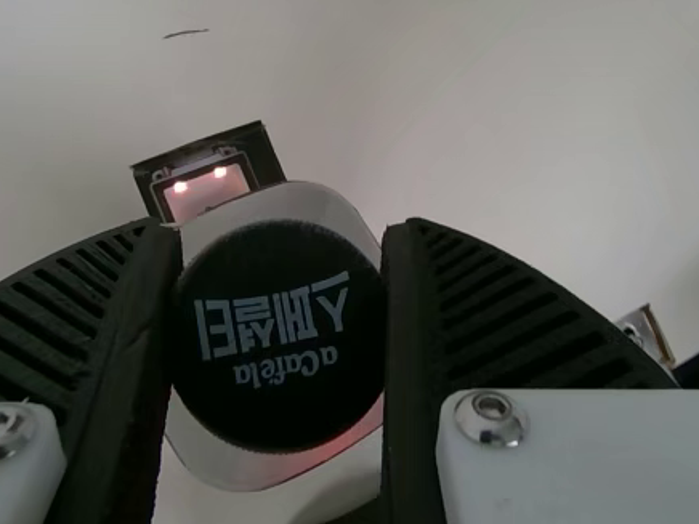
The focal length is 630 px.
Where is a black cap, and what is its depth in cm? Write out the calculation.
Position in the image: (281, 318)
Edges: (278, 221), (278, 451)
Apparent size = 451 - 221 = 230 px
True size ~ 3.9 cm
Distance = focal length * true size / apparent size = 630 * 3.9 / 230 = 10.7 cm
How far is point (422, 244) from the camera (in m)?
0.114
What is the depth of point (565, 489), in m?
0.060
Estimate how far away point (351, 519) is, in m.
0.294
